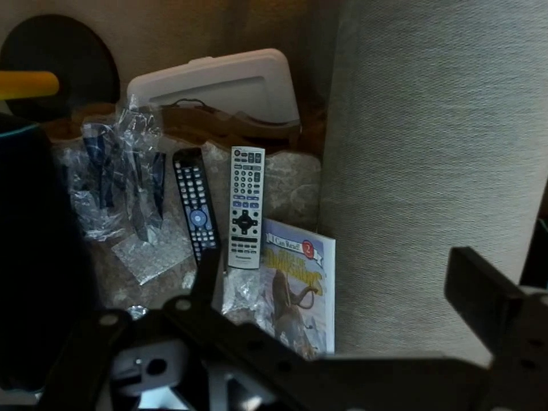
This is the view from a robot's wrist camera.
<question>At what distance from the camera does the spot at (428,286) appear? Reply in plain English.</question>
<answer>The camera sees the spot at (428,286) at a depth of 501 mm.</answer>
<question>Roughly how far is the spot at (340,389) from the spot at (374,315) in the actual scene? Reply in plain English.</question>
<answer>Going straight from the spot at (340,389) to the spot at (374,315) covers 486 mm.</answer>
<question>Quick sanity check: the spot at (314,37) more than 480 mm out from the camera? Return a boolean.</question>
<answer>True</answer>
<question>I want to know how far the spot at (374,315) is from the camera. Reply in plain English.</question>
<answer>The distance from the camera to the spot at (374,315) is 535 mm.</answer>
